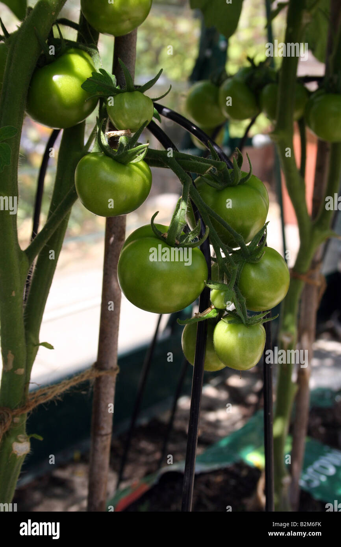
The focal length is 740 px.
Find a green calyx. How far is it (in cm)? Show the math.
Location: (110, 86)
Edge pixels: (82, 84), (170, 86)
Span in the image = √((170 - 82)² + (86 - 84)²) = 88 px
Actual span ≈ 6.1 cm
Distance = focal length × actual span / span in the image = 740 × 6.1 / 88 = 51.3 cm
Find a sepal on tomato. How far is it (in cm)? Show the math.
Location: (123, 146)
Edge pixels: (97, 137), (145, 154)
Span in the image = √((145 - 97)² + (154 - 137)²) = 51 px
Actual span ≈ 3.5 cm
Distance = focal length × actual span / span in the image = 740 × 3.5 / 51 = 50.8 cm
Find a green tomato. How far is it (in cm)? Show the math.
Location: (160, 273)
Edge pixels: (120, 255), (201, 291)
Span in the image = √((201 - 120)² + (291 - 255)²) = 89 px
Actual span ≈ 6.0 cm
Distance = focal length × actual span / span in the image = 740 × 6.0 / 89 = 49.9 cm
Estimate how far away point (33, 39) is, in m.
0.525
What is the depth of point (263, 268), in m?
0.522
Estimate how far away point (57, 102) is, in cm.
52.8
